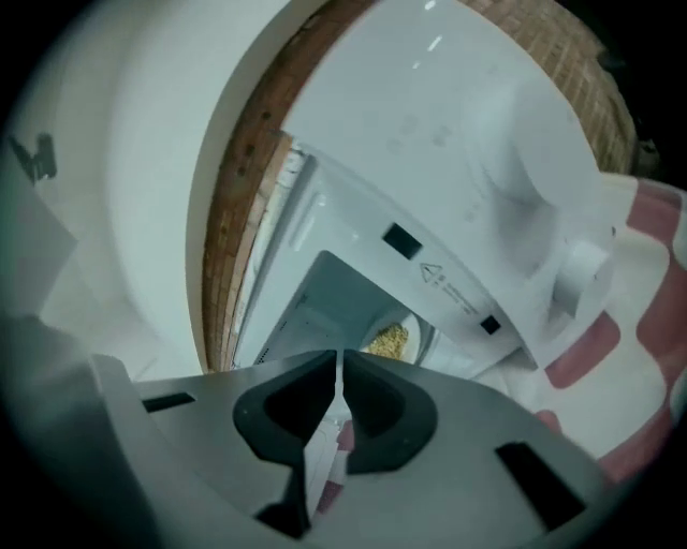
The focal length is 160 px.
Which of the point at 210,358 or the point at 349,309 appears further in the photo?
the point at 210,358

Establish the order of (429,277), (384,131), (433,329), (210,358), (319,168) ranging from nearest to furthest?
(384,131) → (319,168) → (429,277) → (433,329) → (210,358)

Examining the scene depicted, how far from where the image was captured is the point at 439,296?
0.104m

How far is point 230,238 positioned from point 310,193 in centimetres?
63.9

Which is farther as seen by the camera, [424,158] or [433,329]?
[433,329]

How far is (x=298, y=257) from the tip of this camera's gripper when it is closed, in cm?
6.7

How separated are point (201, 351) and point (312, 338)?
1.401 m

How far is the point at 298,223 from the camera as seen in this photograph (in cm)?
9.7

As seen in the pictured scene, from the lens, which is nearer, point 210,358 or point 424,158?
point 424,158

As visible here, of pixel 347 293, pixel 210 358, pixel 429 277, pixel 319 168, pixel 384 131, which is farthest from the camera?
pixel 210 358

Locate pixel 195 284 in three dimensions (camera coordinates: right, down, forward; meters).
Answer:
(-0.711, 0.059, 0.624)

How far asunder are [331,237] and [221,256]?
28.73 inches

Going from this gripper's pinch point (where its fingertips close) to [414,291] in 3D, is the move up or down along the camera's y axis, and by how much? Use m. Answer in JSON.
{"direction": "up", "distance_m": 0.040}

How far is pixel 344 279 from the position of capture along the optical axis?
41.7cm

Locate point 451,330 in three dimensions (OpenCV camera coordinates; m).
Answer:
(0.090, 0.049, 0.117)

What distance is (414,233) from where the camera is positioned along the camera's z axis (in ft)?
0.276

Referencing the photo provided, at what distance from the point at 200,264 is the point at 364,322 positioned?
28.90 inches

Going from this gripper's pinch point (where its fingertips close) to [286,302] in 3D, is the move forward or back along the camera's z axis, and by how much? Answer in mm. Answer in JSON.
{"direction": "forward", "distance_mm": 24}

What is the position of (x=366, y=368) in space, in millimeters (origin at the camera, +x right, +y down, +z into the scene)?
(13, 52, 80)

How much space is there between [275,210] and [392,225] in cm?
7.9

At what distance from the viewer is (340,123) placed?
1.75 inches

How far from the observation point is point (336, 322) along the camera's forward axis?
0.453 metres

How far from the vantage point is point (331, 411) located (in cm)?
25.6

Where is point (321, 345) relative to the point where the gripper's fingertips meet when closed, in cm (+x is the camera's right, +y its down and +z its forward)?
(-4.8, 13.1, 27.9)

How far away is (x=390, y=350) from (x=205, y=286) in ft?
3.156

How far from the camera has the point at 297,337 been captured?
371 mm

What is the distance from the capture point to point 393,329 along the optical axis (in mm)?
283
